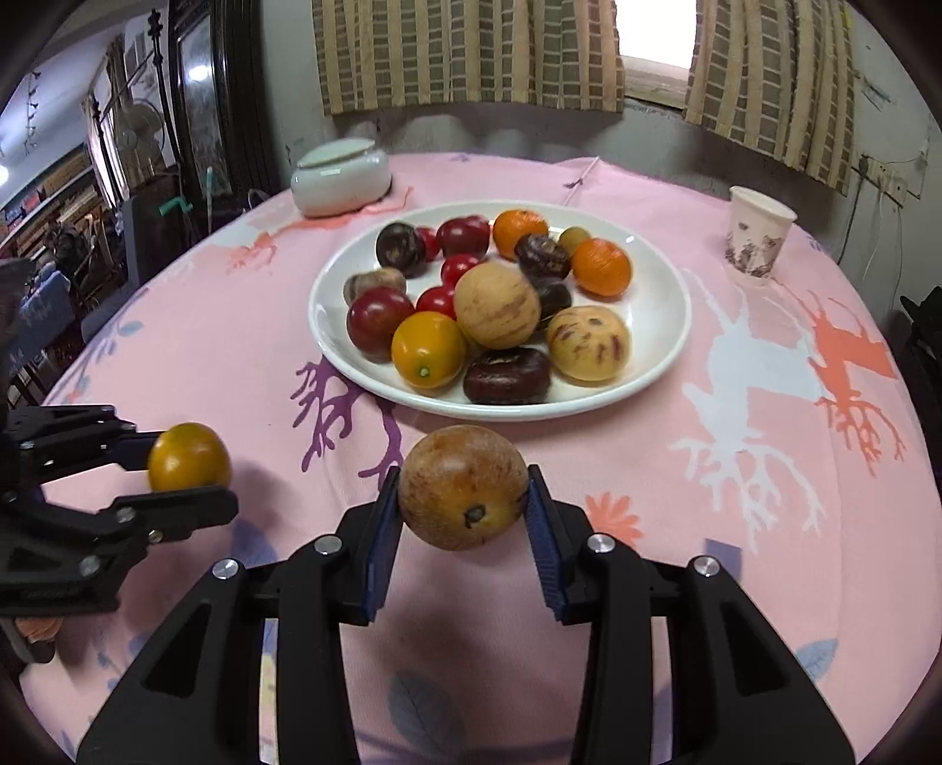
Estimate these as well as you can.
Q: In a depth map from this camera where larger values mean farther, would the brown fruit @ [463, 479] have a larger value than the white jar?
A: No.
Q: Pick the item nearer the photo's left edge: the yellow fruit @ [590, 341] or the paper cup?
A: The yellow fruit.
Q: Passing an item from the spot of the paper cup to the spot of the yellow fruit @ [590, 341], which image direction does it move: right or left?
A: Left.
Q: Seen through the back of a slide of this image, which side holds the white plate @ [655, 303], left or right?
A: Left.
